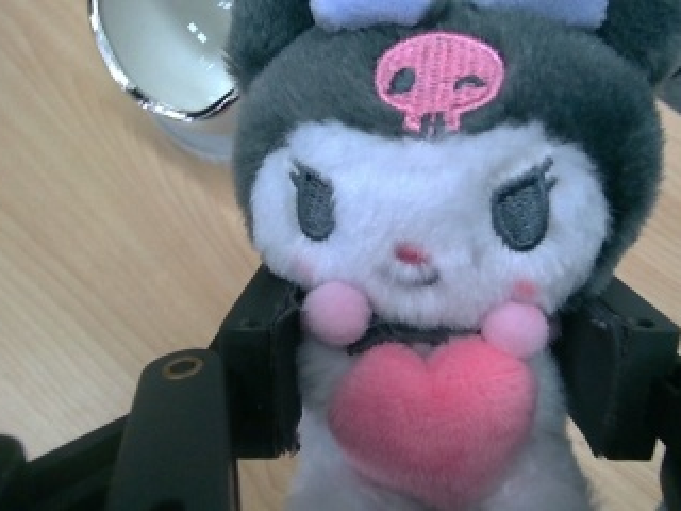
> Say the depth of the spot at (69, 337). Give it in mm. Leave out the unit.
327
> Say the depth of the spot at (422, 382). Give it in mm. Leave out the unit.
65
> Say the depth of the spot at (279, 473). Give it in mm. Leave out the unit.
294
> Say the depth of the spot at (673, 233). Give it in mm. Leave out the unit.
295
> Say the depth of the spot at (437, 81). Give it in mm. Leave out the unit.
60
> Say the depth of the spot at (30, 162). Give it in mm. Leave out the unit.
358
